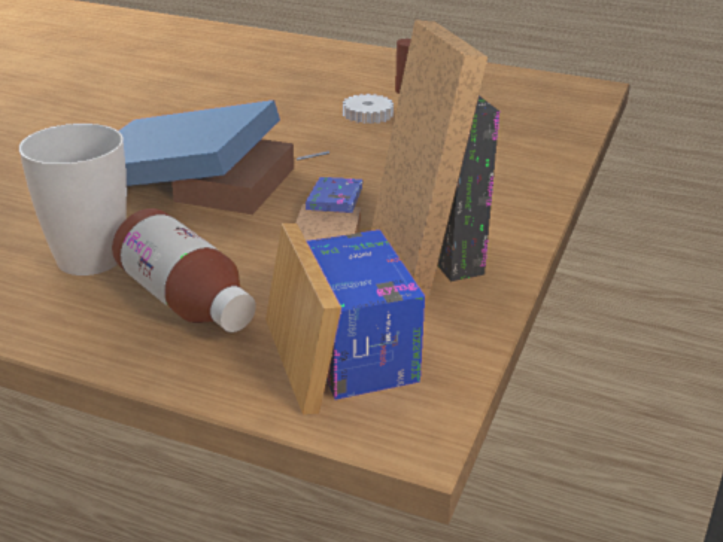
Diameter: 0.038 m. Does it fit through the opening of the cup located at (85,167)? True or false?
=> true
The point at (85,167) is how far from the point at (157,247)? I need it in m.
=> approx. 0.082 m
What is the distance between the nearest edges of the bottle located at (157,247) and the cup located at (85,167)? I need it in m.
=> approx. 0.013 m
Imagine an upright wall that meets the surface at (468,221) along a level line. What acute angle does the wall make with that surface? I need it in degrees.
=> approx. 0°
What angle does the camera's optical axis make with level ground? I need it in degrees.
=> approx. 32°
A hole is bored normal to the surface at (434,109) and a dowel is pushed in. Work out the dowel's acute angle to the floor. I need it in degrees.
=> approx. 10°
